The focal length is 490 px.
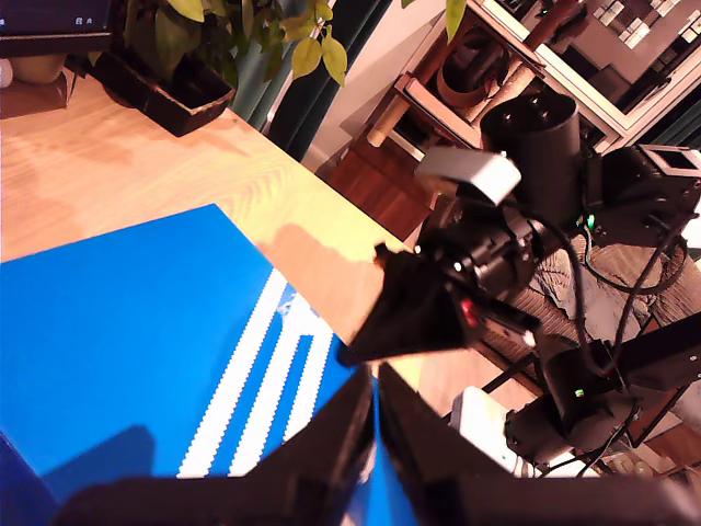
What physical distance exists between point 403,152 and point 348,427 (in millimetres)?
2154

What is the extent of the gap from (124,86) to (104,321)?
0.418 meters

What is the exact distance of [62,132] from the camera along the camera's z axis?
492 millimetres

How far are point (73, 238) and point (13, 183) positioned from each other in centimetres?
7.0

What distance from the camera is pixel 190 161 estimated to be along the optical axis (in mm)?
580

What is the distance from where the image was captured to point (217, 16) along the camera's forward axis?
532 mm

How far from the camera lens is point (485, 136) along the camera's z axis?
0.338 meters

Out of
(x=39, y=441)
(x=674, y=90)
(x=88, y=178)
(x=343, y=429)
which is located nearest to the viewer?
(x=343, y=429)

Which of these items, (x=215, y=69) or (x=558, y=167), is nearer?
(x=558, y=167)

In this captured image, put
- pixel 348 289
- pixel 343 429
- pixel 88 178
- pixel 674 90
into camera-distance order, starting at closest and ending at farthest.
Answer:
pixel 343 429, pixel 88 178, pixel 348 289, pixel 674 90

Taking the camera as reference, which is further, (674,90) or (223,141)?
(674,90)

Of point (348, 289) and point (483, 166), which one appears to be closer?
point (483, 166)

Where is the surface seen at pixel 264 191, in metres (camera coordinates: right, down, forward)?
(-0.125, -0.104, 0.628)

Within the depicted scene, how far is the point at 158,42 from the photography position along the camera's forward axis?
477mm

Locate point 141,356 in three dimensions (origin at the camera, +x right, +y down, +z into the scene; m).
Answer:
(-0.114, 0.043, 0.257)

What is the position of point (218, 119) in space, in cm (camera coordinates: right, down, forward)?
(-19.6, -20.9, 67.5)

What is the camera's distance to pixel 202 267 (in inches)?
12.68

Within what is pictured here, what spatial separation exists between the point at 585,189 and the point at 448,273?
0.378 feet

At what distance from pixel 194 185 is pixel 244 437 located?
369 mm

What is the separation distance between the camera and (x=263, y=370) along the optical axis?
29.7cm

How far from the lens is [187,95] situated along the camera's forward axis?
25.35 inches

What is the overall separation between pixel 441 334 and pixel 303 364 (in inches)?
3.81

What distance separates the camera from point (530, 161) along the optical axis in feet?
1.072
